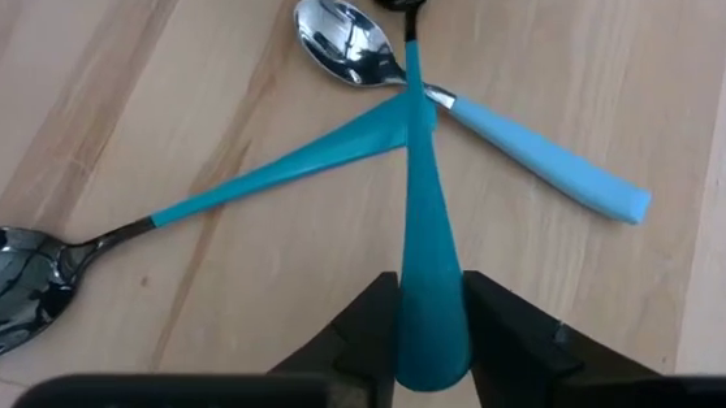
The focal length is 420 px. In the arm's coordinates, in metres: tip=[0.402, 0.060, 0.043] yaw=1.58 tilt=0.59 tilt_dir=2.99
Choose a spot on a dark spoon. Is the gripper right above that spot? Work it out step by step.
Dark spoon: pixel (27, 267)
Going straight down, the gripper lands at: (427, 287)
Gap right in the picture ~ -0.120 m
Gap up in the picture ~ 0.007 m
Picture right, in the arm's axes = (cos(yaw), sin(yaw)) = (cos(1.58), sin(1.58)) = (-0.009, 1.000)
Picture up, in the arm's axes = (-sin(yaw), cos(yaw)) = (-1.000, -0.009)
Move = gap right * picture right + gap up * picture up = -0.120 * (-0.009, 1.000) + 0.007 * (-1.000, -0.009) = (-0.006, -0.120) m
New position = tip + move = (0.402, 0.060) + (-0.006, -0.120) = (0.396, -0.060) m
Length of the move = sqrt((-0.006)**2 + (-0.120)**2) = 0.120 m
Lined up (within 0.02 m)? 0.120 >= 0.02, so no
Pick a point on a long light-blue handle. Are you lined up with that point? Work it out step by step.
Long light-blue handle: pixel (600, 191)
Going straight down, the gripper lands at: (427, 287)
Gap right in the picture ~ 0.079 m
Gap up in the picture ~ 0.040 m
Picture right, in the arm's axes = (cos(yaw), sin(yaw)) = (cos(1.58), sin(1.58)) = (-0.009, 1.000)
Picture up, in the arm's axes = (-sin(yaw), cos(yaw)) = (-1.000, -0.009)
Move = gap right * picture right + gap up * picture up = 0.079 * (-0.009, 1.000) + 0.040 * (-1.000, -0.009) = (-0.041, 0.079) m
New position = tip + move = (0.402, 0.060) + (-0.041, 0.079) = (0.361, 0.139) m
Length of the move = sqrt((-0.041)**2 + 0.079**2) = 0.089 m
Lined up (within 0.02 m)? 0.089 >= 0.02, so no
